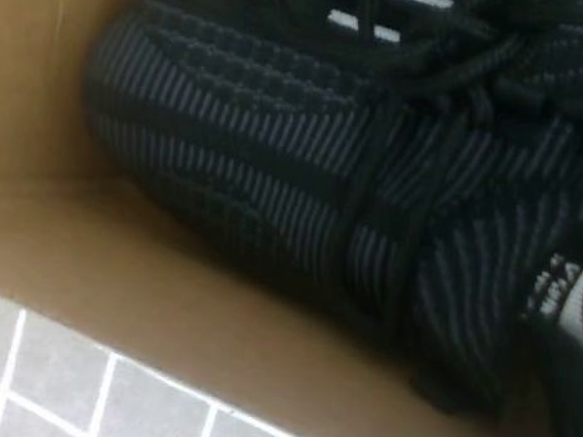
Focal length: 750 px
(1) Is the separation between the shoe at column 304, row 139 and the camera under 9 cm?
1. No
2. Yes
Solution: 1.
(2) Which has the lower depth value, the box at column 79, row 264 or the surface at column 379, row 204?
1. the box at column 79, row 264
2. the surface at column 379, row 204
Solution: 2.
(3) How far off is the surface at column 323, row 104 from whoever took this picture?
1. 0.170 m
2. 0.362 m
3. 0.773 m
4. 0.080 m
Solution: 1.
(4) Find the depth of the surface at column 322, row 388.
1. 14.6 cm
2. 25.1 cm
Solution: 1.
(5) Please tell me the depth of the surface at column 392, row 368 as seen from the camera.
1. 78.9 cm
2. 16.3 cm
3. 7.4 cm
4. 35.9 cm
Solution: 2.
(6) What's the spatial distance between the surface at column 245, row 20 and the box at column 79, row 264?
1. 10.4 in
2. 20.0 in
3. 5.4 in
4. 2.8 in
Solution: 4.
